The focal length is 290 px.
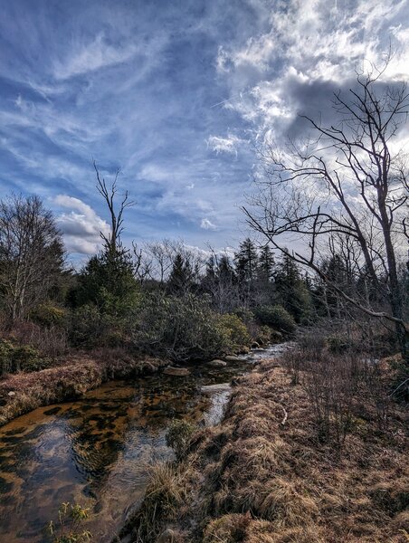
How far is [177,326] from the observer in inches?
520

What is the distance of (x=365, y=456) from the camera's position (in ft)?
12.3

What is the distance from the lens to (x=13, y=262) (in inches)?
553

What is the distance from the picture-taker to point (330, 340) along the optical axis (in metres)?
12.0

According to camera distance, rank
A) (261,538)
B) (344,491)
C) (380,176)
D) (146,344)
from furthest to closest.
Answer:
(146,344) → (380,176) → (344,491) → (261,538)

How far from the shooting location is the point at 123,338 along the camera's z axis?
13.1 m

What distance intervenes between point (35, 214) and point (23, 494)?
1336 centimetres

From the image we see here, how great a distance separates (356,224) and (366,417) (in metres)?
3.67

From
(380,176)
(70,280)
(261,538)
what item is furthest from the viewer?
(70,280)

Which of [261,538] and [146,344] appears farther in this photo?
[146,344]

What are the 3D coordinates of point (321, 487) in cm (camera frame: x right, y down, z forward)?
(126, 232, 314)

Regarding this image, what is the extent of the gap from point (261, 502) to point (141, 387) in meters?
7.25

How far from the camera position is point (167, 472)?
4047 millimetres

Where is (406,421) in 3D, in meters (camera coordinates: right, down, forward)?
(3.20, 2.37, 4.62)

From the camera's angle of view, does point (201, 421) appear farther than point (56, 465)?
Yes

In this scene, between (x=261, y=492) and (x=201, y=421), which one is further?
(x=201, y=421)

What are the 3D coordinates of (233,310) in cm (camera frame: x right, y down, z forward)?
(225, 301, 2234)

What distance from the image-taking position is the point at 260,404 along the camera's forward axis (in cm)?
584

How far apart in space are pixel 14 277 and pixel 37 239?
2083 mm

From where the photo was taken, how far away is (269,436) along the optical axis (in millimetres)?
4371

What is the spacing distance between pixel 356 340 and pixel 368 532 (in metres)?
6.51

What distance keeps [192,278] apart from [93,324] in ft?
55.4

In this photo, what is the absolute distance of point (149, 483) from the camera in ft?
13.1
